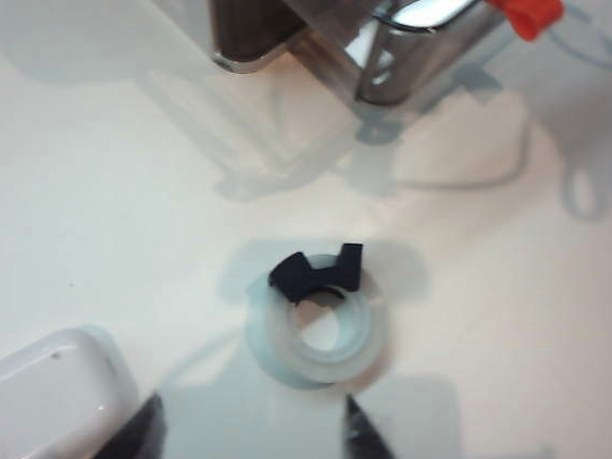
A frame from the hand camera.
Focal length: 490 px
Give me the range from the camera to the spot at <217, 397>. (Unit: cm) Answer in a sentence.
The spot at <217, 397> sits about 18.8 cm away.
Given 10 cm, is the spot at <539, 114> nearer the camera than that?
nope
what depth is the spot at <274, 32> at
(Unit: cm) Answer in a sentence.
The camera is 23.9 cm from the spot at <274, 32>.
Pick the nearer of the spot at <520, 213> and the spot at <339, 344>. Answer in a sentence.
Pretty sure it's the spot at <339, 344>.
